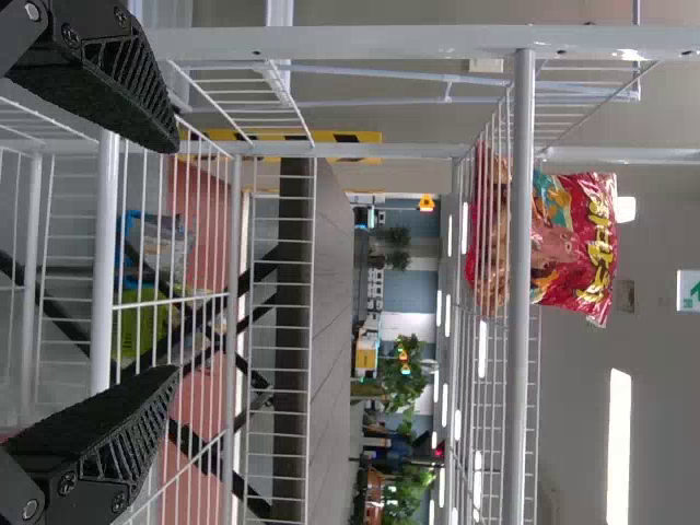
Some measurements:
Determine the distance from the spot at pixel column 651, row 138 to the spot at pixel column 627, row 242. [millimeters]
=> They're about 1048 mm apart.
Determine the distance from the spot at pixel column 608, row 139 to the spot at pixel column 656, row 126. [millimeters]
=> They're about 160 mm apart.
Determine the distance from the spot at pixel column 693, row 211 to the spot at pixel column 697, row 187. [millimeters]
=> They're about 435 mm apart.
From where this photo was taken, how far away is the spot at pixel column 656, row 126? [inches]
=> 56.6 in from the camera.
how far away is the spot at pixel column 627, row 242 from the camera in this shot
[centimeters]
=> Its depth is about 231.1 cm.
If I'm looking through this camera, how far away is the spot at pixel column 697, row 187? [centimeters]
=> It's about 185.7 cm away.
